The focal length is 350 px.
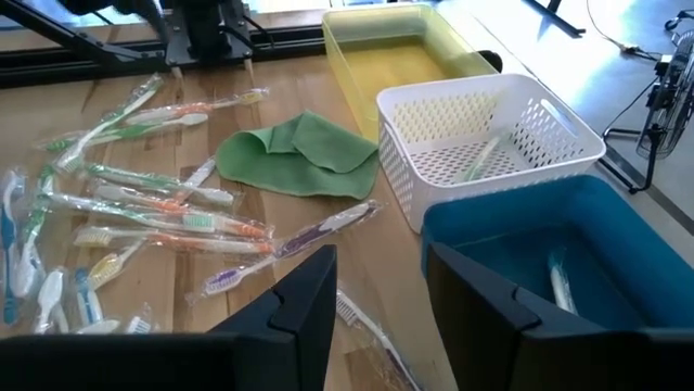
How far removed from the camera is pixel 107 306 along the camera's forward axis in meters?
0.294

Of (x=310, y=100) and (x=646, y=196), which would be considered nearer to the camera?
(x=310, y=100)

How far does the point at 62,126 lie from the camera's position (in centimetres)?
43.9

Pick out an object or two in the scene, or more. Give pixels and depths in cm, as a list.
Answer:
- folded green cloth (301, 154): 41.3 cm
- white basket (484, 158): 41.4 cm
- purple handle (293, 249): 33.7 cm

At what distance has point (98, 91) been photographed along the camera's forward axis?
1.610 feet

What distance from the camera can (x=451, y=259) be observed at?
0.092m

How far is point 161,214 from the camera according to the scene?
13.61 inches

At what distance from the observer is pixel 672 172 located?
167.2 centimetres

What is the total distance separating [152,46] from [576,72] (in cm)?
245.3

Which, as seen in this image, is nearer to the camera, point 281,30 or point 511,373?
point 511,373

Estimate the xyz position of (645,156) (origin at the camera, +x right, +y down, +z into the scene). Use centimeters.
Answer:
(125.6, -16.5, 150.2)

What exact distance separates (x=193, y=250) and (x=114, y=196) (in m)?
0.111

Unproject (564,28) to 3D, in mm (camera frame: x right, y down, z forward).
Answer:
(1579, -1248, 2619)

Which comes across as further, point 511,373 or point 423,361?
point 423,361

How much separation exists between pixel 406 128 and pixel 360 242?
5.98 inches

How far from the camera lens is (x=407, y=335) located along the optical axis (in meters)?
0.289

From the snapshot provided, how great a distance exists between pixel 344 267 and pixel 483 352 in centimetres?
26.2

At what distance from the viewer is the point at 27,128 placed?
0.433 metres
